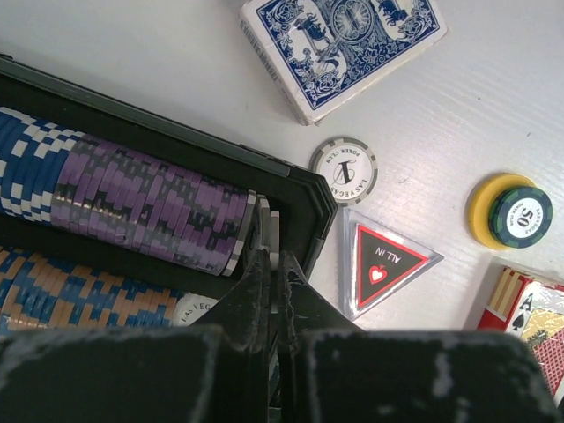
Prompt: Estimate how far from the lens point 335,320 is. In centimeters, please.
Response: 7.9

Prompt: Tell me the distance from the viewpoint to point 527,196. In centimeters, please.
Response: 23.6

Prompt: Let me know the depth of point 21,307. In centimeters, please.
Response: 14.0

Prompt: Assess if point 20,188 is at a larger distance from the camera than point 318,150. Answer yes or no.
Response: No.

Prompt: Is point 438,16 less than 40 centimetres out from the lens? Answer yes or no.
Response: Yes.

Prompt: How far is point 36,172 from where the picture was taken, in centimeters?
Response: 13.2

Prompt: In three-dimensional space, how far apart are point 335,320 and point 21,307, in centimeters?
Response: 12.5

